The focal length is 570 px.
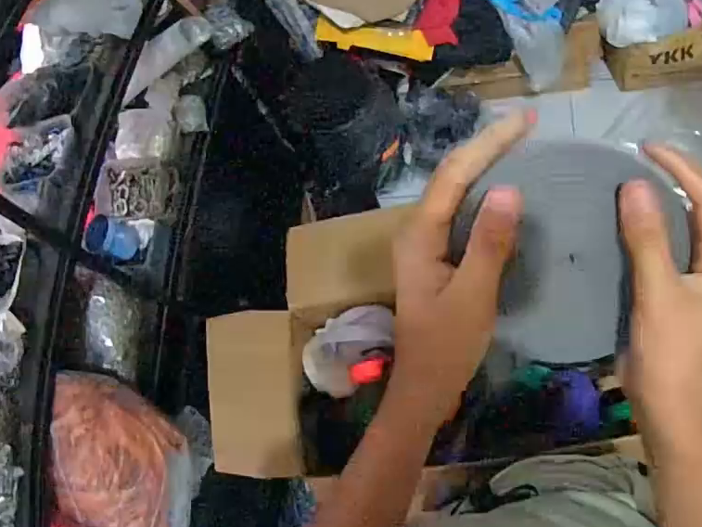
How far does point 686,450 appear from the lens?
273 mm

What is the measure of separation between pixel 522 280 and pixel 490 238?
4.7cm

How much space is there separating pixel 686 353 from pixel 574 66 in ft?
5.380

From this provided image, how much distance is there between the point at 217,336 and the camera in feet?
3.111

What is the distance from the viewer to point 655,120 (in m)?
1.551

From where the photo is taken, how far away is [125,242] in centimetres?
103.9

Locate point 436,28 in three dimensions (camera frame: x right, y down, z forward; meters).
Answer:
(0.207, -0.634, 1.444)

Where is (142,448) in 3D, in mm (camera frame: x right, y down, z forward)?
(-348, 289, 849)

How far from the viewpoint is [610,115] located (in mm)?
1634

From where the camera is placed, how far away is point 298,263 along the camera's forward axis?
3.108 feet

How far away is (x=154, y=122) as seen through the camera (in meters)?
1.170

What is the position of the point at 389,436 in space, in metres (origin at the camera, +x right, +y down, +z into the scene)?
(0.019, 0.096, 0.307)

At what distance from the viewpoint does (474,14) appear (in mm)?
1485

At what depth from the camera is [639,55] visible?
4.912ft
